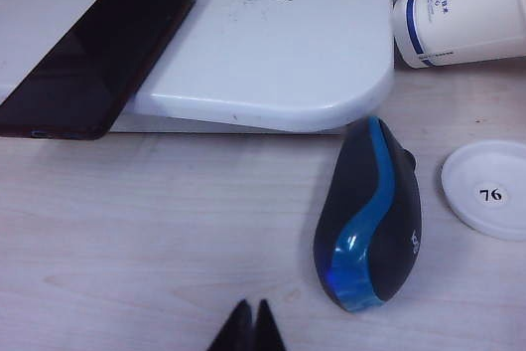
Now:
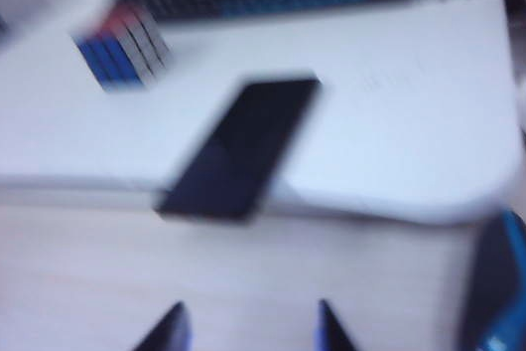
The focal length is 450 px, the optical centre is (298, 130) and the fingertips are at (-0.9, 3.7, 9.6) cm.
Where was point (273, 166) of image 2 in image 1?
[136, 77]
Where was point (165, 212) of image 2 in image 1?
out of view
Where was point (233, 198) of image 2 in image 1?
[89, 111]
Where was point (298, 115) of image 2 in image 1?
[167, 26]
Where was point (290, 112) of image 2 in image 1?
[159, 23]
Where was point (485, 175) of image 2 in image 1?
[357, 86]
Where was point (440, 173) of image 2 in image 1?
[313, 83]
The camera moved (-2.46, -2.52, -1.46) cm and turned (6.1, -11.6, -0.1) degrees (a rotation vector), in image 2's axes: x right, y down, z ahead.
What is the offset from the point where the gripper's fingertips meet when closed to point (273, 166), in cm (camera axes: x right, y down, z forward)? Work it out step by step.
Match in image 1: (136, 77)
Lens distortion: small
With the camera's turn undone = (136, 77) rotated by (-6.1, 11.6, 0.1) degrees = (234, 127)
Shift in x = 234 - 273 = -39 px
Pixels from centre = 234 - 298 = -64 px
Depth = (focal length * move right - pixels from centre * move ahead) / shift = (450 * (-2.46) - (-64) * (-1.46)) / (-39) = (-1107 - 93.44) / (-39) = -1200.44 / (-39) = 30.8 cm
Right of the camera = (x - centre x) * depth / focal length = (273 - 298) * 30.8 / 450 = -1.7 cm
Down from the camera = (y - centre y) * depth / focal length = (166 - 130) * 30.8 / 450 = 2.5 cm
From the fingertips = (right, down, depth) - fingertips = (-1.7, 2.5, 30.8) - (-0.9, 3.7, 9.6) = (-0.8, -1.2, 21.2) cm
Is that point where the fingertips would close? no
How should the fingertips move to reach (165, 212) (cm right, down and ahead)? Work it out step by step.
Match in image 1: out of view, so can't triangulate
Depth: about 29.9 cm
Right of the camera = (x - centre x) * depth / focal length = (165 - 298) * 29.9 / 450 = -8.8 cm
Down from the camera = (y - centre y) * depth / focal length = (212 - 130) * 29.9 / 450 = 5.4 cm
From the fingertips = (right, down, depth) - fingertips = (-8.8, 5.4, 29.9) - (-0.9, 3.7, 9.6) = (-7.9, 1.7, 20.3) cm
Is that point where the fingertips would close? no
